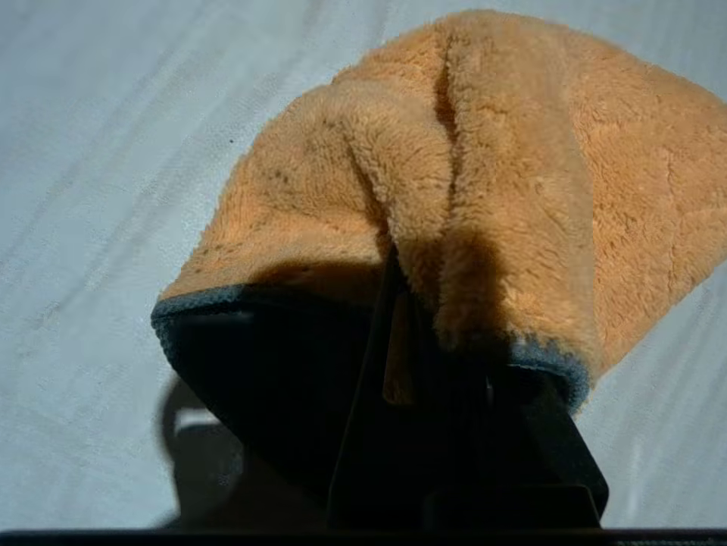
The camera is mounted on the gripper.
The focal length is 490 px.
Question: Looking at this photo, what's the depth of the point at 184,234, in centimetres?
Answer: ~15.8 cm

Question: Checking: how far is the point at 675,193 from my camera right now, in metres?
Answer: ~0.145 m

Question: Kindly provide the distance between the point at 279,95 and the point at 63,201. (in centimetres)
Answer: ~7.4 cm

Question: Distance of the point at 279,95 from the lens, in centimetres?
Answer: ~16.4 cm

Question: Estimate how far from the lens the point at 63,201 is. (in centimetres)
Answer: ~15.6 cm

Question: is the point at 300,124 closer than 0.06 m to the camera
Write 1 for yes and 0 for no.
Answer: 0

